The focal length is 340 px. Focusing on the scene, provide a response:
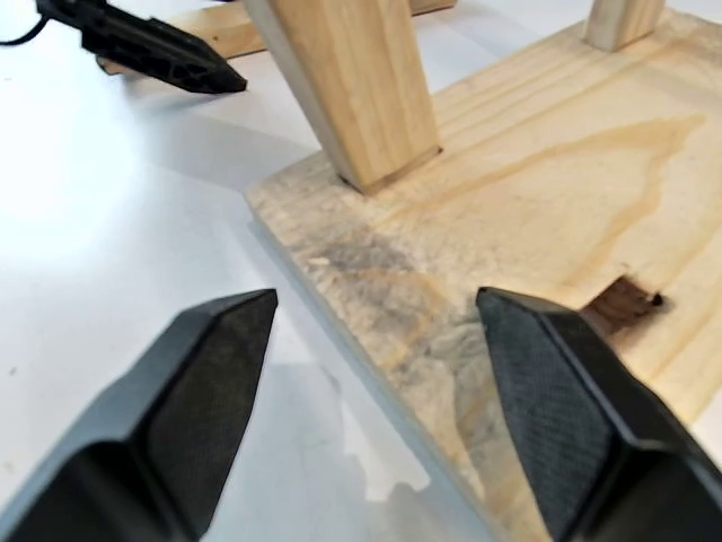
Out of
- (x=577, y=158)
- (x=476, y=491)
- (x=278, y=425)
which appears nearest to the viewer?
(x=476, y=491)

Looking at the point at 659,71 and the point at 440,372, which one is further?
the point at 659,71

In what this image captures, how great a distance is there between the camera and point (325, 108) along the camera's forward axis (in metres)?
0.12

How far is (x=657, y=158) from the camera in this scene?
129 millimetres

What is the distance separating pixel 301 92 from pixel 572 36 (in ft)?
0.55

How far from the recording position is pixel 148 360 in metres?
0.06

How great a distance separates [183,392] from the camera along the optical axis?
0.06 metres

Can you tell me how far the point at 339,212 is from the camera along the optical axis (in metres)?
0.13

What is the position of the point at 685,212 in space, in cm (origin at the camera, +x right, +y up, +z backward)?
(10.8, 2.5, -11.5)

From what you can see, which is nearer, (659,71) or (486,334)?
(486,334)

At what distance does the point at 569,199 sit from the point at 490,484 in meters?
0.10

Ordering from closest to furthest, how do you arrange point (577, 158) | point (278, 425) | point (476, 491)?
point (476, 491) < point (278, 425) < point (577, 158)

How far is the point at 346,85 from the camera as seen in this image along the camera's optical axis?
4.51 inches

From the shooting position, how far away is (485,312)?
9.4 cm

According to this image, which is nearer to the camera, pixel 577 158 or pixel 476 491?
pixel 476 491

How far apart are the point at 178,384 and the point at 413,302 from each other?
66 mm

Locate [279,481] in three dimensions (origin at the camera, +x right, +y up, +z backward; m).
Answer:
(-0.024, -0.054, -0.096)

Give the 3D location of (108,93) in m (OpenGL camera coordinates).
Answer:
(-0.168, 0.127, -0.223)

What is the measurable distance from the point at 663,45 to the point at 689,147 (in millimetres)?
85

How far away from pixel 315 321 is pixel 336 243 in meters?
0.03

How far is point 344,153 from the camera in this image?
0.13 m

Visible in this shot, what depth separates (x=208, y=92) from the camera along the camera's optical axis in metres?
0.21

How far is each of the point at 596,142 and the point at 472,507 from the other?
139mm
